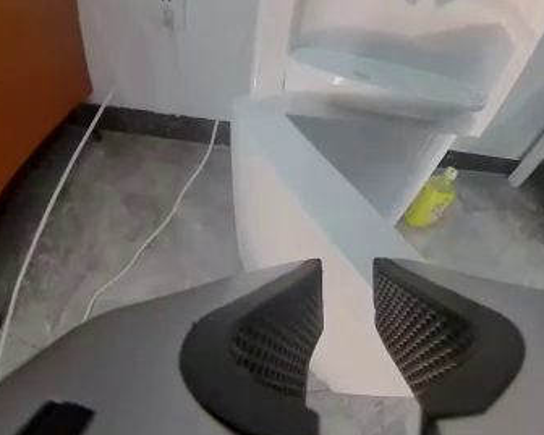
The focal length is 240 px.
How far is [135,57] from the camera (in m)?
0.504

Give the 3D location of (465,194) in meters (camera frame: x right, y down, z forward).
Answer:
(0.720, -0.043, 0.742)

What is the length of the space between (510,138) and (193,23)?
3.969 feet

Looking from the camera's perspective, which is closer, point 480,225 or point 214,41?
point 214,41

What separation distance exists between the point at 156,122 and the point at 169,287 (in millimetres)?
443

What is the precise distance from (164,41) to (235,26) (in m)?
0.174

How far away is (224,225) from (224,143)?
0.262 m

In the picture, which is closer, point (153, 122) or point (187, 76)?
point (187, 76)

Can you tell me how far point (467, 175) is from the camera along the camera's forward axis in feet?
2.648

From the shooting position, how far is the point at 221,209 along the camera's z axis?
629mm

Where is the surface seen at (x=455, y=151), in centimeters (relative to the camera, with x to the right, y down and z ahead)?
(70.4, -22.4, 74.4)

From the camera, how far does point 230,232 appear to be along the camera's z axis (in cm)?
60.2

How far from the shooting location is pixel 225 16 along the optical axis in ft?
1.336

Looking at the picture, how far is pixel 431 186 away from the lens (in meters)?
0.493

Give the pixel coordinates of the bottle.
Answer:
[429, 201]

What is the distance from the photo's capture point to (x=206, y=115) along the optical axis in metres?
0.632

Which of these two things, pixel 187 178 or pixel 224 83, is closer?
pixel 224 83

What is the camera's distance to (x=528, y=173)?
2.374 feet
